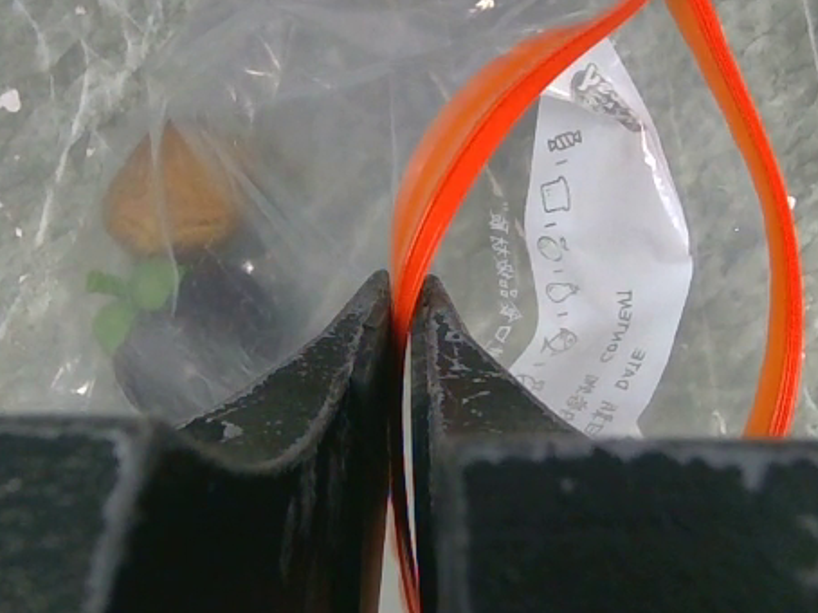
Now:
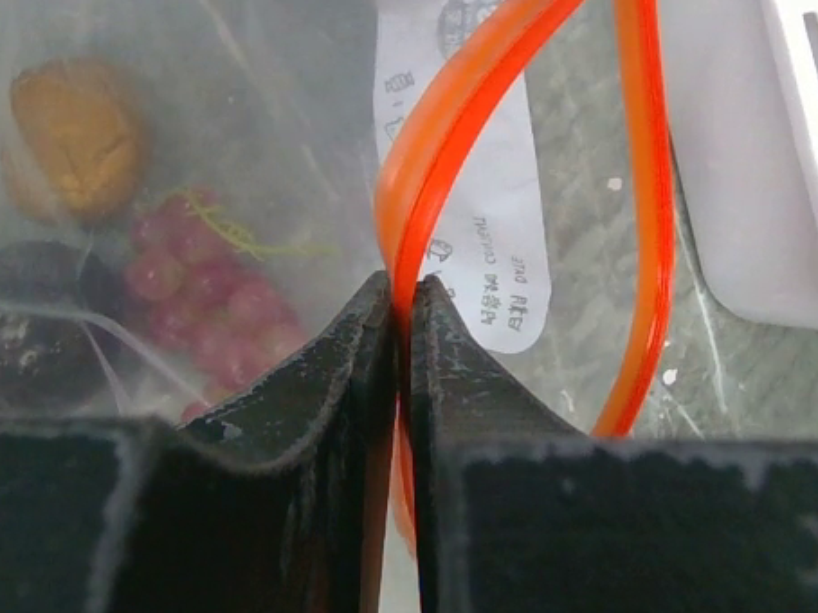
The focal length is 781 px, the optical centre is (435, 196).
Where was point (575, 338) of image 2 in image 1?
[733, 356]
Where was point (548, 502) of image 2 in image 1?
on the gripper
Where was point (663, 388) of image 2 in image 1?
out of view
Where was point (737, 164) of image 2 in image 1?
out of view
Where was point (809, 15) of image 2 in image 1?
out of view
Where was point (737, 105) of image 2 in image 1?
out of view
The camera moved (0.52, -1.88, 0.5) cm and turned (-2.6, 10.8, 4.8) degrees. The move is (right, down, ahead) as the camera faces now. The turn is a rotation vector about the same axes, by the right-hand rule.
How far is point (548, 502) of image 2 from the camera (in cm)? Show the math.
In image 1: it moves with the camera, so can't triangulate
Depth by eye ≈ 3.3 cm
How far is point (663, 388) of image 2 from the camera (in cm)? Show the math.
In image 1: out of view, so can't triangulate
Depth by eye ≈ 36.4 cm
